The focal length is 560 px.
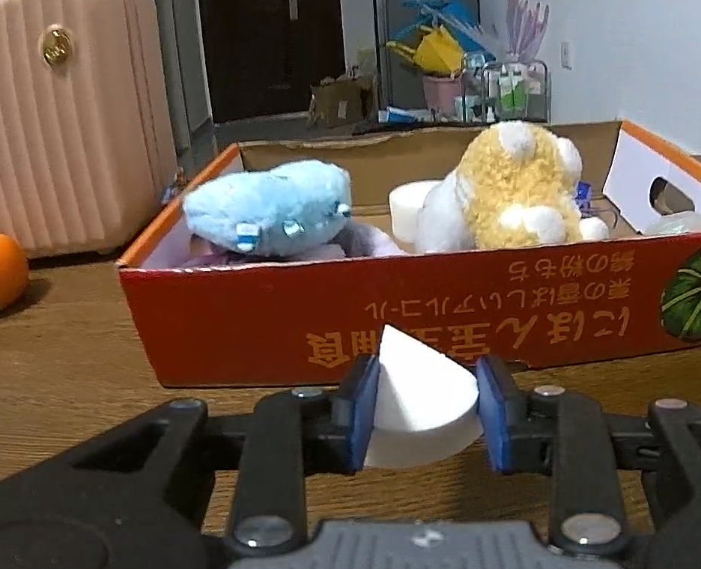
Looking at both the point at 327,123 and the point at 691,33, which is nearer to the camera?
the point at 691,33

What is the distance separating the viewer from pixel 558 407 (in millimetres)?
99

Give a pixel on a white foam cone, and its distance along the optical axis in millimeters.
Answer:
(422, 395), 148 millimeters

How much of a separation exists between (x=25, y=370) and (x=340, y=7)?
14.967 feet

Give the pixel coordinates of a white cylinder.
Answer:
(406,209)

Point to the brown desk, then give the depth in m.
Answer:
[58,389], 0.290 m

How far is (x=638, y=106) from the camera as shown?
123.4 centimetres

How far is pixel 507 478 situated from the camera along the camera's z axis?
0.679ft

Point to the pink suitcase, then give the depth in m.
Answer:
(7, 120), 0.376 m

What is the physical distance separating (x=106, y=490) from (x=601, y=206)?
442 millimetres

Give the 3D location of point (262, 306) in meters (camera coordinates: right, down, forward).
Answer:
(-0.040, 0.010, 0.251)

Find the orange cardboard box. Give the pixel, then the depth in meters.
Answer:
(448,306), 0.245 meters

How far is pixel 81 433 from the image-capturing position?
0.26 m

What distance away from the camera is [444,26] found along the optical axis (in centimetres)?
241.1

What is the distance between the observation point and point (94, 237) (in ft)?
1.41

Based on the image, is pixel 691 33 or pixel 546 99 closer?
pixel 691 33

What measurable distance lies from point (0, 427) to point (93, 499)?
0.846ft

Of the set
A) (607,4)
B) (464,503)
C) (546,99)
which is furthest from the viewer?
(546,99)

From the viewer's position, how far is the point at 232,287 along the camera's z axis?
9.72 inches

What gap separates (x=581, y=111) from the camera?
1.59m

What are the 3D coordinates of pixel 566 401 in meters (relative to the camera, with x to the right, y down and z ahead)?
(0.040, 0.023, 0.100)

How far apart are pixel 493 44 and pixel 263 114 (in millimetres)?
2965
